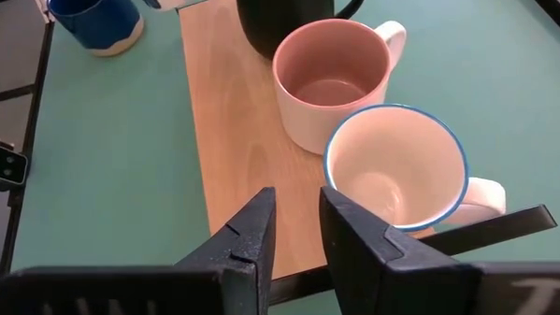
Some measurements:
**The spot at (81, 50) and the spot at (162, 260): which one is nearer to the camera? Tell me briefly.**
Looks like the spot at (162, 260).

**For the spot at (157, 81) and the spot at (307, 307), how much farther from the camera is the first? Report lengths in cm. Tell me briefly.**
About 16.3 cm.

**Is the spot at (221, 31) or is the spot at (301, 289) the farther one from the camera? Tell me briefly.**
the spot at (221, 31)

